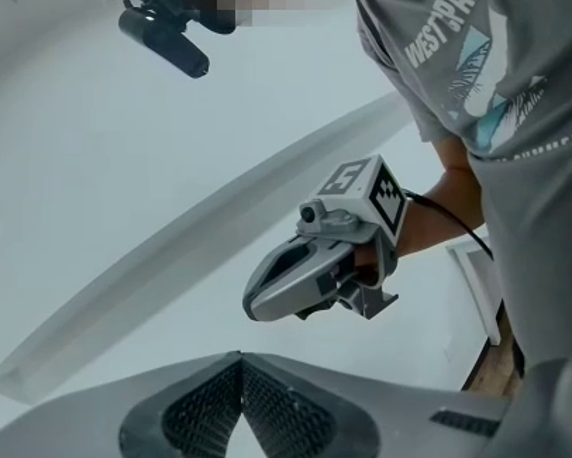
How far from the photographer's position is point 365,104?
82.8 cm

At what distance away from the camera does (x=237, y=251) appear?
0.678m

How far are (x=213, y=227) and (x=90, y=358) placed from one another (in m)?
0.601

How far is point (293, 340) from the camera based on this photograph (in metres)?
0.631

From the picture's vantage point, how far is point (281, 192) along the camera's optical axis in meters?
0.790

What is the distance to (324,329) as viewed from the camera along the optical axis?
0.671 m

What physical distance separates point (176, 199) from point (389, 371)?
955 mm

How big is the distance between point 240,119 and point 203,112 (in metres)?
0.105

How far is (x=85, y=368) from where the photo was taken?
398 mm

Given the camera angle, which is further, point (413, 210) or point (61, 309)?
point (61, 309)

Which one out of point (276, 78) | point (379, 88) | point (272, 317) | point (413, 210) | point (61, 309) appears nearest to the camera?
point (272, 317)

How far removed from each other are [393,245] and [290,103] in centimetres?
61.7

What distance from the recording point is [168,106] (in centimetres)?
48.3

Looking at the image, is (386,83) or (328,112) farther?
(386,83)

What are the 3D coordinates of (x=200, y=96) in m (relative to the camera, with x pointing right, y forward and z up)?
(-0.226, 0.524, 0.385)

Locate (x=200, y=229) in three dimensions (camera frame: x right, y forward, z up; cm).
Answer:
(-27.3, 64.7, 0.2)

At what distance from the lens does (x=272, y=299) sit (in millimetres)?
169

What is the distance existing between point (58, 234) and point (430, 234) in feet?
2.411

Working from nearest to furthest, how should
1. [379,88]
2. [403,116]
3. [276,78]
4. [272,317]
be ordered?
[272,317]
[276,78]
[379,88]
[403,116]

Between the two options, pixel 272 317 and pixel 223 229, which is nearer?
pixel 272 317

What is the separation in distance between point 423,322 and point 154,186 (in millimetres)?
1093

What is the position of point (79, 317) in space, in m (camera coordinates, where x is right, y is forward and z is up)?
(-0.633, 0.434, -0.276)

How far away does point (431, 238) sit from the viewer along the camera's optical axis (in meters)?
0.260
